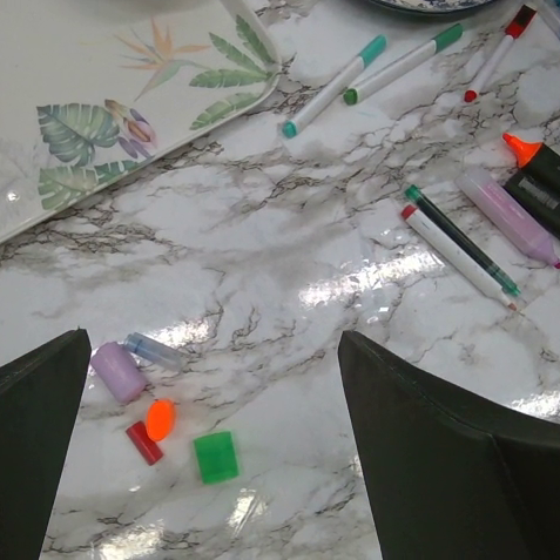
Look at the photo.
1. how far till the fingertips are even with the blue pen cap seen at x=137, y=343
Report lengths in inches. Round it.
4 inches
2. What direction, left or right, puts the gripper in line with the blue pen cap seen at x=137, y=343?
Left
3. The gripper needs to line up with the lilac cap seen at x=114, y=363; what side-to-side move does that take, in inches? Round it.
Left: 3 inches
4. I want to know the distance between the gripper fingertips and the green cap seen at x=215, y=449. Report lengths in inches. Round it.
8 inches
5. Along the approach vector, what's the offset from the TCP to the orange cap seen at x=161, y=416, in inches? Round it.
2 inches
6. How far is the lilac cap seen at x=114, y=363 beyond where the jaws currently end, along the gripper axis, in inches? Round it.
3 inches
